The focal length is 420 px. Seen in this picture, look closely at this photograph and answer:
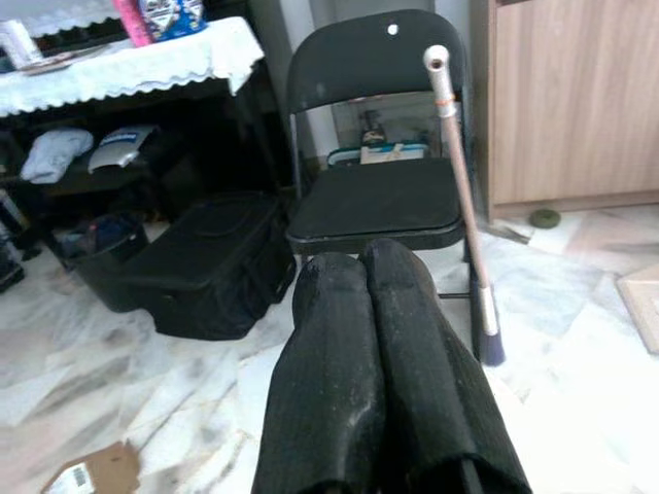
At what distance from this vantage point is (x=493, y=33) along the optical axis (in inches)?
43.46

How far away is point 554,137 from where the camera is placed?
1238mm

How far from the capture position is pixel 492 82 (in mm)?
1176

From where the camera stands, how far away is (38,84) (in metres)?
1.33

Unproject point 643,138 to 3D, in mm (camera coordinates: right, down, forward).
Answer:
(888, -313, 1198)

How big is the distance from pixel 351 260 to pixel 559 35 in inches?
50.38

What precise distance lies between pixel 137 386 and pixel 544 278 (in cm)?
120.4

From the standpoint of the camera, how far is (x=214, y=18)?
4.458 feet

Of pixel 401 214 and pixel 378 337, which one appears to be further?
pixel 401 214

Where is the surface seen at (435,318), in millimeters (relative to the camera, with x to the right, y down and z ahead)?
(17, 12, 70)

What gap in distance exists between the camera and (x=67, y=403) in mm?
1216

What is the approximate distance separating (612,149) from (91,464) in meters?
1.62

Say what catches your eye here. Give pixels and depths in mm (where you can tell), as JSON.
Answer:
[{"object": "black case", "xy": [195, 269]}, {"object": "cardboard scrap", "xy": [93, 473], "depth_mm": 966}, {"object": "broom handle", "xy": [465, 197], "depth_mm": 760}]

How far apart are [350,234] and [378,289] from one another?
783mm

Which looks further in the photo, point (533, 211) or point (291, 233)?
point (533, 211)

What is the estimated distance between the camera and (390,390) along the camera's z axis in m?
0.06

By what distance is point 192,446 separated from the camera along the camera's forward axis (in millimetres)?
1002
